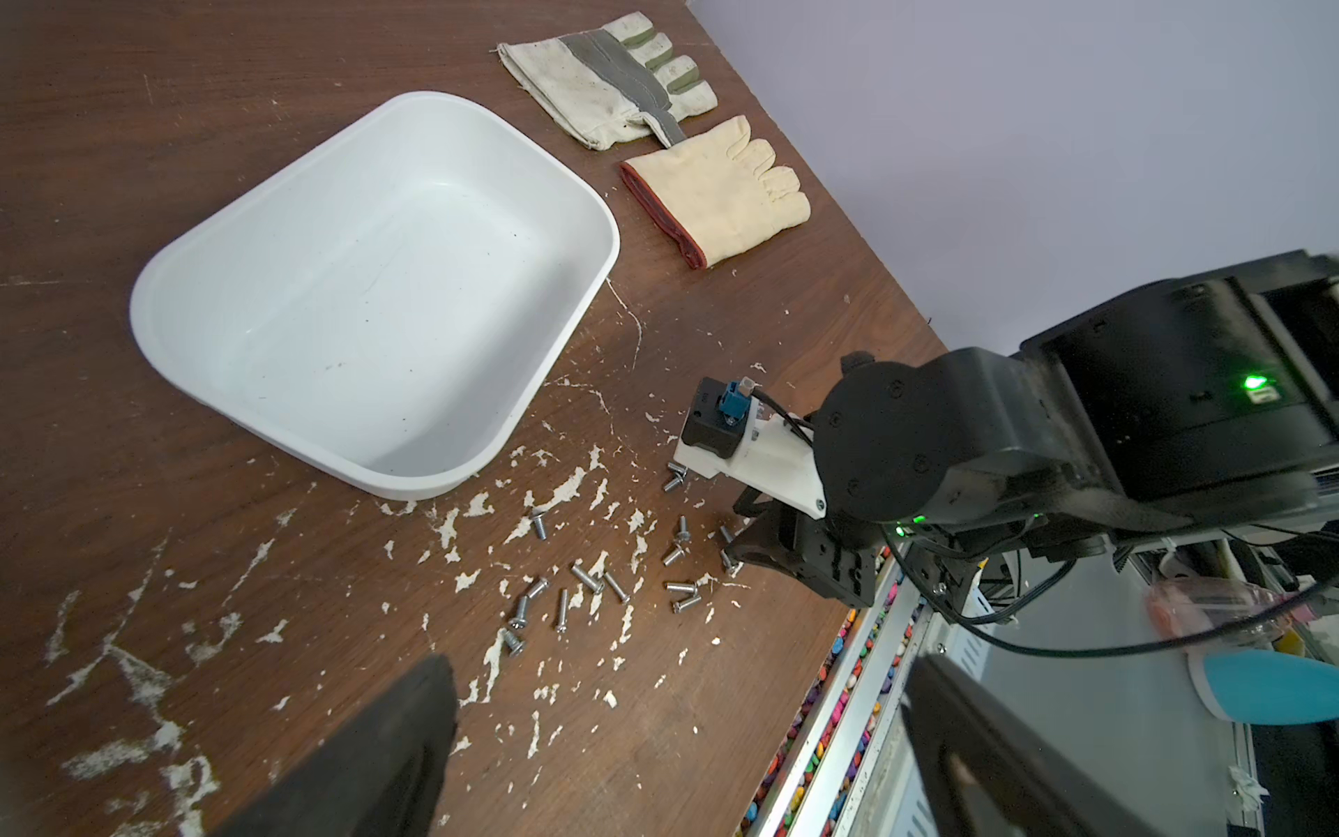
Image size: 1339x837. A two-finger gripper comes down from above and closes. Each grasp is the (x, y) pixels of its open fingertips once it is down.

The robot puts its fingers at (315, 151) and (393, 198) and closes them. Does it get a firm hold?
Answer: Yes

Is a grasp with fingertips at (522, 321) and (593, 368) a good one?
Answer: Yes

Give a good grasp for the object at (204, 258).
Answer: [[289, 158], [372, 226]]

